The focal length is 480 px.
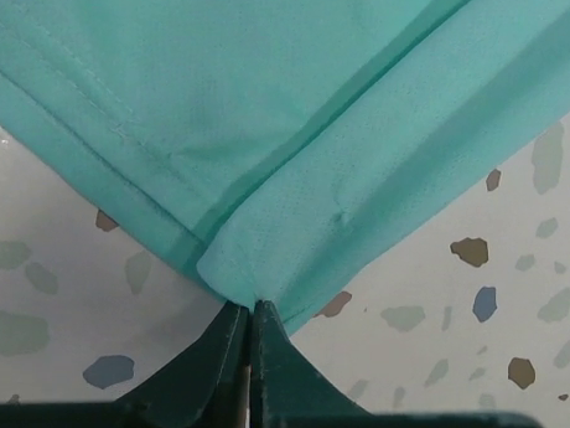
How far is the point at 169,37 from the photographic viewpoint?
0.448 feet

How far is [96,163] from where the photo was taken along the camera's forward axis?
13.8 centimetres

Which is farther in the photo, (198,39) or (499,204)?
(499,204)

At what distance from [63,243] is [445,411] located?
0.554 feet

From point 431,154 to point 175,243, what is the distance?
0.299 feet

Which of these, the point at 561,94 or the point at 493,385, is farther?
the point at 493,385

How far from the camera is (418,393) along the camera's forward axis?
199 millimetres

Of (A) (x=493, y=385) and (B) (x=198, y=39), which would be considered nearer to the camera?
(B) (x=198, y=39)

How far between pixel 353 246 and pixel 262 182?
3.8 cm

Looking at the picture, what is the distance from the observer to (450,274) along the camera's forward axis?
188 millimetres

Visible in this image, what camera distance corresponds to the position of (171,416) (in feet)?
0.215

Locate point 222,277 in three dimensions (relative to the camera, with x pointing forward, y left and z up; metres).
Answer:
(0.151, 0.020, -0.020)

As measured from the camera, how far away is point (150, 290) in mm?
153

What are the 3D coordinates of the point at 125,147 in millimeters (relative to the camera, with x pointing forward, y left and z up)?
(139, 46, 19)

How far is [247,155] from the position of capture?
0.496 ft

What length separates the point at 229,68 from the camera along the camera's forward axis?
14.3cm

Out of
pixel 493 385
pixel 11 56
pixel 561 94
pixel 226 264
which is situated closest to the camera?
pixel 11 56

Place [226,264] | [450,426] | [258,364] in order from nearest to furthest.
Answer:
[450,426] < [258,364] < [226,264]

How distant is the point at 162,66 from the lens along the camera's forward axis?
137 mm

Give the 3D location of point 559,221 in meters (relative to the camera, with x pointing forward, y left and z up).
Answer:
(0.199, -0.113, -0.003)

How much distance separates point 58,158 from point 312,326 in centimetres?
10.1

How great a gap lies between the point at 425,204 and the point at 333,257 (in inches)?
1.49

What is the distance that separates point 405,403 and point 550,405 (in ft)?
0.271
